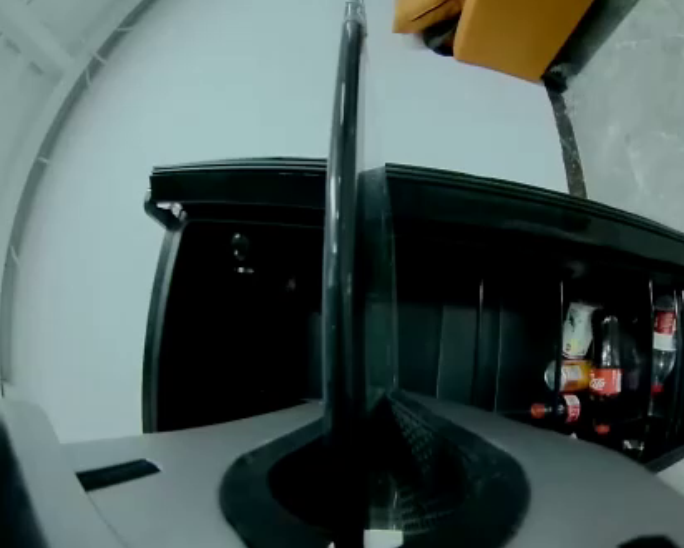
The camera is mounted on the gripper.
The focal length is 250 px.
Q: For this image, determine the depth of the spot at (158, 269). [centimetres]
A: ~30.7 cm
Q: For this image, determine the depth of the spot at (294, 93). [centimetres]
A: ~77.0 cm
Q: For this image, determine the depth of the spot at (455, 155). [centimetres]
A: ~68.3 cm
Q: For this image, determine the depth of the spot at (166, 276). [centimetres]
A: ~30.2 cm
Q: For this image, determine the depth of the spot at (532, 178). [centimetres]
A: ~65.0 cm
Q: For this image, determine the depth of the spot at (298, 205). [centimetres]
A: ~25.6 cm
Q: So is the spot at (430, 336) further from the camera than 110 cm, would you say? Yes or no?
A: no
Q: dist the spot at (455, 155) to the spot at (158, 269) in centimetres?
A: ~79.5 cm
